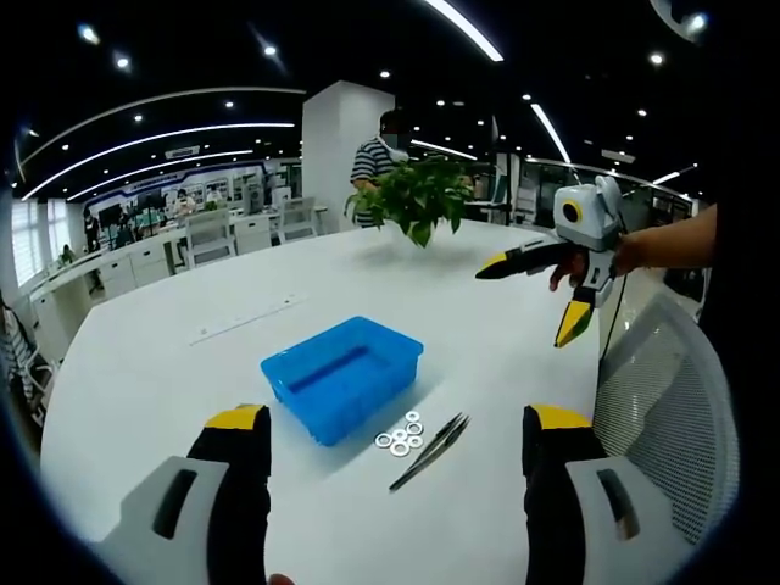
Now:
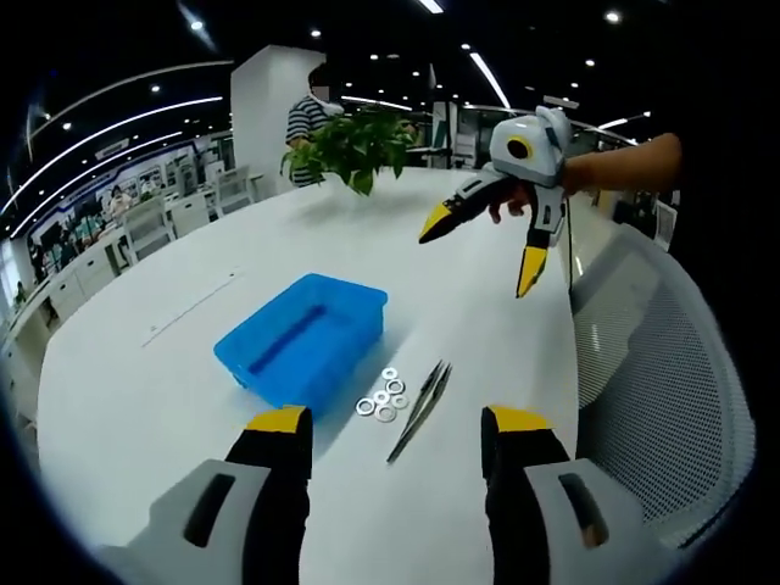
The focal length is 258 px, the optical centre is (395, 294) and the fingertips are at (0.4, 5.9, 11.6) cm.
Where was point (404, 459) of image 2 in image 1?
[408, 489]
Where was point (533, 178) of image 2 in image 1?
[586, 243]
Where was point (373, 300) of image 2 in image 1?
[411, 349]
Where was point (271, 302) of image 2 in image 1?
[320, 335]
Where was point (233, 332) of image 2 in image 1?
[281, 353]
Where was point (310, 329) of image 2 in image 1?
[350, 365]
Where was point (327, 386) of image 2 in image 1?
[354, 417]
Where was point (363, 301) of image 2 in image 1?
[402, 349]
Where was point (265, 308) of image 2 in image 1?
[314, 339]
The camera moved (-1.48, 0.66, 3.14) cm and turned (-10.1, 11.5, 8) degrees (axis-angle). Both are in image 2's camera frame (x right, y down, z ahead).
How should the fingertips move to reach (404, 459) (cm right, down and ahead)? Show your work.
Same point in image 1: (408, 489)
Lens distortion: too large to triangulate
Depth by eye: about 18.0 cm
Right of the camera: about 0.7 cm
Down from the camera: about 13.5 cm
Offset = (right, down, depth) - fingertips = (0.7, 13.5, 18.0) - (0.4, 5.9, 11.6) = (0.3, 7.6, 6.4) cm
Between the fingers? no
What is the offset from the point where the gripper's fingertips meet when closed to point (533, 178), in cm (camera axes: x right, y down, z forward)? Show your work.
Same point in image 1: (586, 243)
Lens distortion: too large to triangulate
Depth by eye: about 22.2 cm
Right of the camera: about 14.4 cm
Down from the camera: about -12.1 cm
Offset = (right, down, depth) - fingertips = (14.4, -12.1, 22.2) - (0.4, 5.9, 11.6) = (14.0, -18.0, 10.6) cm
Between the fingers? no
